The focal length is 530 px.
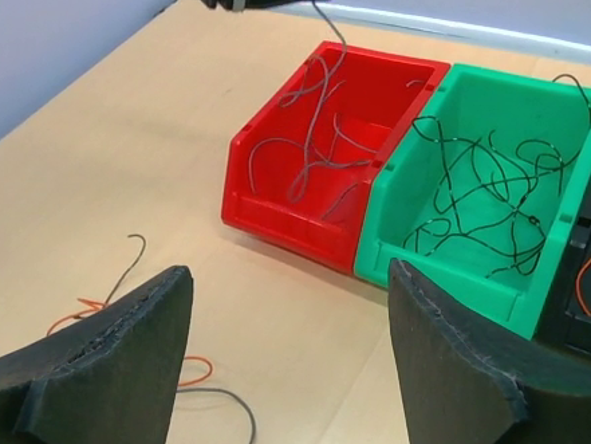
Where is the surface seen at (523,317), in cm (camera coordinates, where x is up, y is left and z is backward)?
(-5.6, -13.4, -30.9)

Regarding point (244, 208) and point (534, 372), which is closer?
point (534, 372)

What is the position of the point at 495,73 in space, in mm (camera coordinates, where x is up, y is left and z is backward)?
(113, -152, -394)

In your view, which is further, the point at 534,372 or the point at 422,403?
the point at 422,403

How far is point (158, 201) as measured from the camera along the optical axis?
0.49 metres

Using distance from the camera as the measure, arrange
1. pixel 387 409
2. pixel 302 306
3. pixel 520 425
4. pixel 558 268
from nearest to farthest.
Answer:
pixel 520 425, pixel 558 268, pixel 387 409, pixel 302 306

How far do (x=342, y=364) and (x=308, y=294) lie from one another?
62 millimetres

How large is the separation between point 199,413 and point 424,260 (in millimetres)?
179

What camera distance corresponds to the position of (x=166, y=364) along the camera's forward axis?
0.12 m

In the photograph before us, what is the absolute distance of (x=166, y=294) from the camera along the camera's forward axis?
0.403 feet

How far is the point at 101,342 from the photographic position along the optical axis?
9.1 centimetres

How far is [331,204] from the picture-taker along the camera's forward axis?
444 mm

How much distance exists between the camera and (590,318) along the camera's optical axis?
29.5 cm

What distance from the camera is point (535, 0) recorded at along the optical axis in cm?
52.6

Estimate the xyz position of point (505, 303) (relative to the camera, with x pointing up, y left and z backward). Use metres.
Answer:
(-0.049, -0.126, -0.316)

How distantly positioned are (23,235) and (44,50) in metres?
0.30

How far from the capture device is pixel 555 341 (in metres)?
0.30

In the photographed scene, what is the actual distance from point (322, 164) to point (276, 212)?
0.318ft

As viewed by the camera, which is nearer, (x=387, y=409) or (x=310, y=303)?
(x=387, y=409)

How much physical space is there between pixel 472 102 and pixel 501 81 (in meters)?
0.03

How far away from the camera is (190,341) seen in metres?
0.39

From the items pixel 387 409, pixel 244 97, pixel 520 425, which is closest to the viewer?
pixel 520 425

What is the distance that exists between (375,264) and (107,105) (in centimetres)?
41.2
